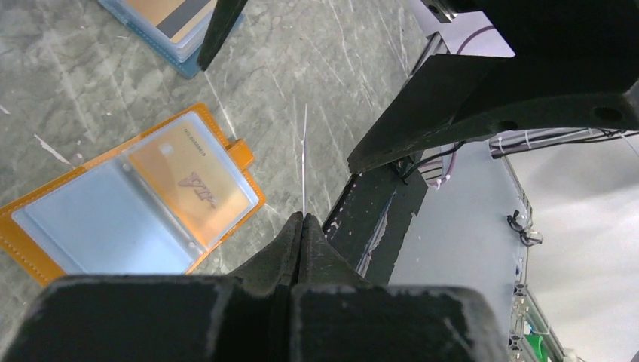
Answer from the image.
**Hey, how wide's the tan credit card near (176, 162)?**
Approx. 5.4 cm.

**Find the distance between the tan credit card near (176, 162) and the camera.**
Approx. 24.4 cm.

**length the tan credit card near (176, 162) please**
Approx. 8.8 cm.

